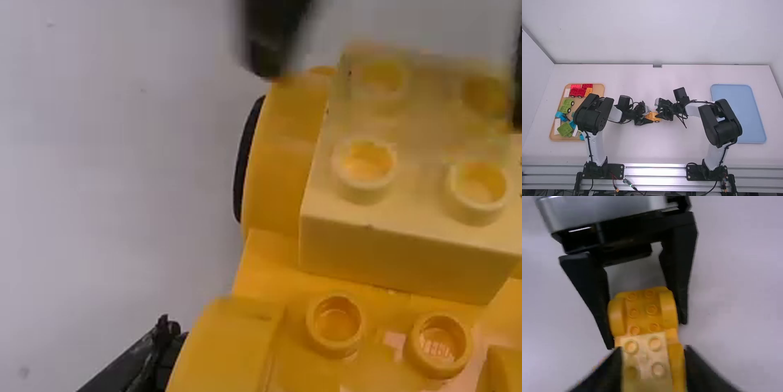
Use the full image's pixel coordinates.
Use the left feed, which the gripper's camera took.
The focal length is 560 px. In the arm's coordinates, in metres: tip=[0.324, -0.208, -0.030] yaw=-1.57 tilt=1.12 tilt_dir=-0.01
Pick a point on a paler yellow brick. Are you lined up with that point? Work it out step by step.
Paler yellow brick: at (413, 260)
Where the gripper would land if lowered vertically: (343, 352)
Gap right in the picture ~ 0.011 m
Gap up in the picture ~ 0.007 m
Picture right, in the arm's axes = (cos(yaw), sin(yaw)) = (cos(-1.57), sin(-1.57)) = (0.001, -1.000)
Picture up, in the arm's axes = (-sin(yaw), cos(yaw)) = (1.000, 0.001)
Move = gap right * picture right + gap up * picture up = 0.011 * (0.001, -1.000) + 0.007 * (1.000, 0.001) = (0.007, -0.011) m
Goal = tip + move = (0.324, -0.208) + (0.007, -0.011) = (0.331, -0.219) m
Distance to move = sqrt(0.007**2 + (-0.011)**2) = 0.013 m
Lined up (within 0.02 m)? 0.013 < 0.02, so yes
